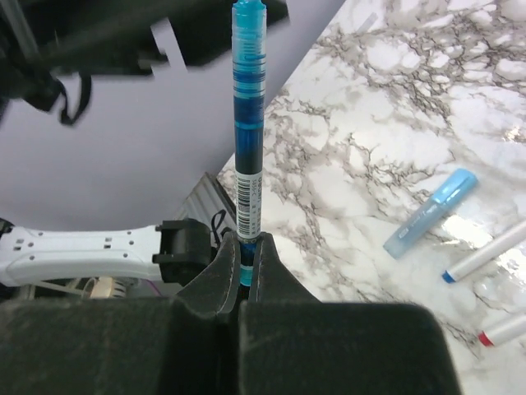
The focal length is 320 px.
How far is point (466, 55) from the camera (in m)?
0.398
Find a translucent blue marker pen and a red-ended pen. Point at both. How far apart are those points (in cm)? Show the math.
Translucent blue marker pen: at (463, 180), depth: about 32.7 cm
Red-ended pen: at (510, 328), depth: about 26.4 cm
Difference in the image plane: about 12.6 cm
Depth difference = 32.7 - 26.4 = 6.3 cm
Total distance = sqrt(difference in the image plane^2 + depth difference^2) = sqrt(12.6^2 + 6.3^2) = 14.1 cm
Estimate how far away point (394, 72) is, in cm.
46.9
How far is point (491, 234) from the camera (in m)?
0.303
